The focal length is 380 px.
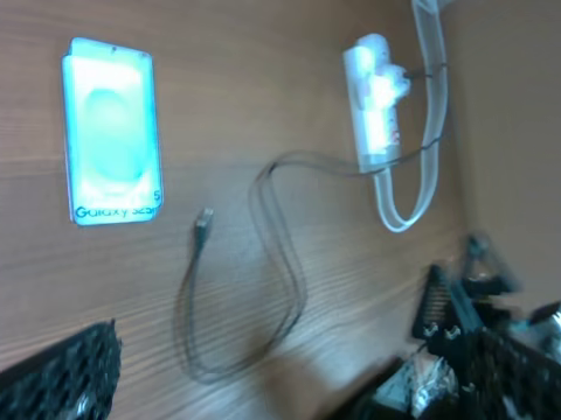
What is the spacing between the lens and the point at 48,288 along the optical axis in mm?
304

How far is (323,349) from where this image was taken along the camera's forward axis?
1.657 ft

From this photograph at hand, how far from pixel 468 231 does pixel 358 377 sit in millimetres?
496

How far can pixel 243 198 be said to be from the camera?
0.437m

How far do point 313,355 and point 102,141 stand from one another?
0.355 m

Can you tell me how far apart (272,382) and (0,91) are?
384 millimetres

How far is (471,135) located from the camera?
84.8 centimetres

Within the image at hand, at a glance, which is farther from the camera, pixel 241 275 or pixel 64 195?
pixel 241 275

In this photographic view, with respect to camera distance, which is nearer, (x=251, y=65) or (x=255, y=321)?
(x=255, y=321)

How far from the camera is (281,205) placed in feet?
1.561

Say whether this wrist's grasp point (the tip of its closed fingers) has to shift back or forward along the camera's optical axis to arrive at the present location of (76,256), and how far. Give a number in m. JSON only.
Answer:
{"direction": "forward", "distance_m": 0.224}

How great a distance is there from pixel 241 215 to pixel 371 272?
0.262m

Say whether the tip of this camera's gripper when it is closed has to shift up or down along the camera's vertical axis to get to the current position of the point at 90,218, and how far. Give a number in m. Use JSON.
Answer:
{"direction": "up", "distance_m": 0.027}

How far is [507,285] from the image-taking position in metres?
0.399

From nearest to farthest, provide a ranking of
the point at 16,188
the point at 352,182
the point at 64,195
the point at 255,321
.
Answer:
the point at 16,188 → the point at 64,195 → the point at 255,321 → the point at 352,182

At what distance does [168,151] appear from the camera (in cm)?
38.1

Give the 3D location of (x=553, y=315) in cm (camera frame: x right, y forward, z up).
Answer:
(25.0, 32.9, -9.7)

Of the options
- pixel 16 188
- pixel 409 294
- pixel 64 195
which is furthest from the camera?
pixel 409 294

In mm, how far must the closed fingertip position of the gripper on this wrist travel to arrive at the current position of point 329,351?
450

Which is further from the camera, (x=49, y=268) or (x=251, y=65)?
(x=251, y=65)

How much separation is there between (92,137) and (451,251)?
72.3 cm

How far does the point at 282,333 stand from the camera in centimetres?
45.8

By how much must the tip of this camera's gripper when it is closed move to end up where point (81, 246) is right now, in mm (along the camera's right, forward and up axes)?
(-169, 227, 4)

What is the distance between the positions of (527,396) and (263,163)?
1.334ft

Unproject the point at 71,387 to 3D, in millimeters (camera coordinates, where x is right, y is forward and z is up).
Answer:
(-43, 80, -37)

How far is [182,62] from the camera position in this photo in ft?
1.313

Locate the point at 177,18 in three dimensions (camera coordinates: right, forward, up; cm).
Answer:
(-10.7, 40.0, 20.0)
